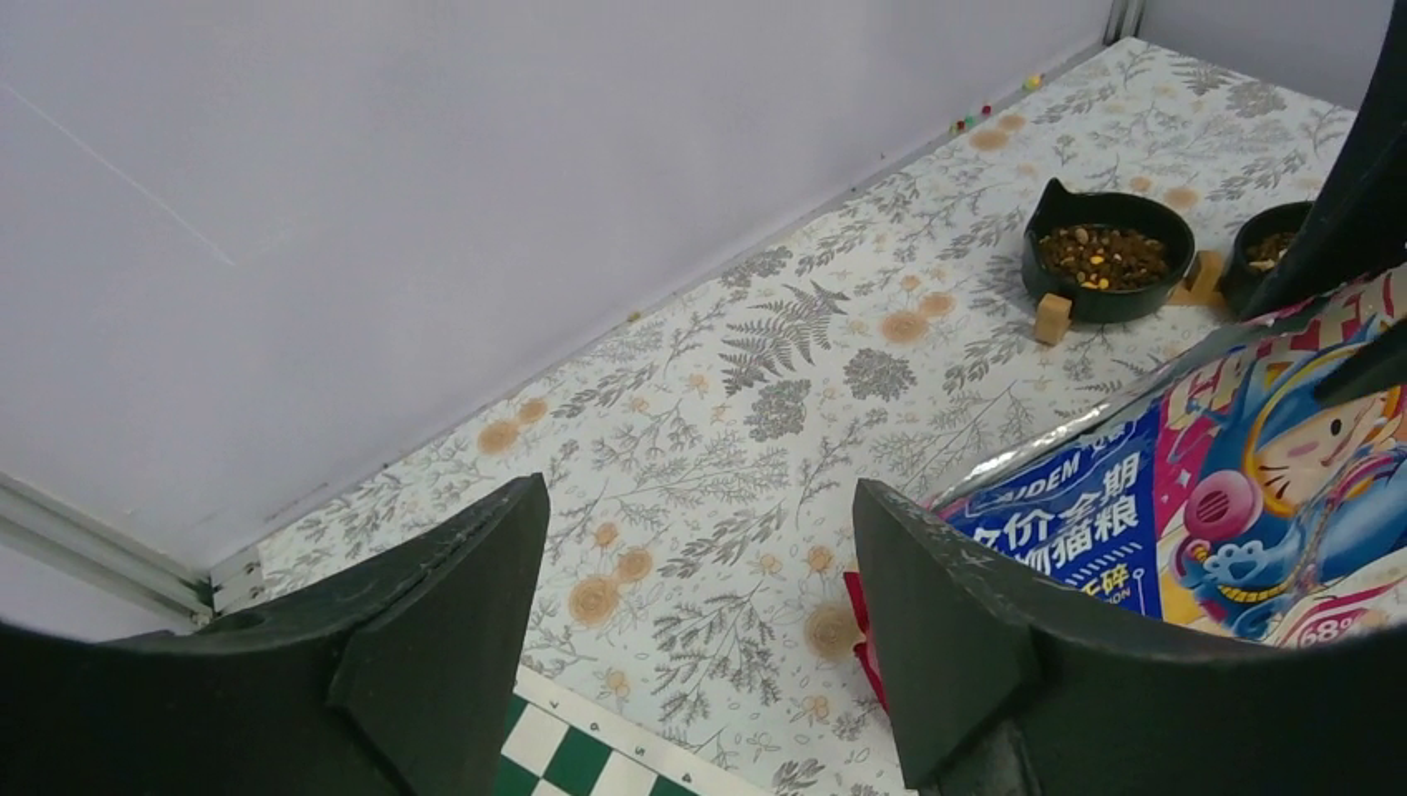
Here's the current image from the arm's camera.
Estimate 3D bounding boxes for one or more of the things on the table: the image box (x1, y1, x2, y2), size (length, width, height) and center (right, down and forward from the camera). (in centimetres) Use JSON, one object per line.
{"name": "small wooden block", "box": [1034, 294, 1072, 345], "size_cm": [2.4, 1.5, 4.5], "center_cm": [28.7, -5.9, 58.6]}

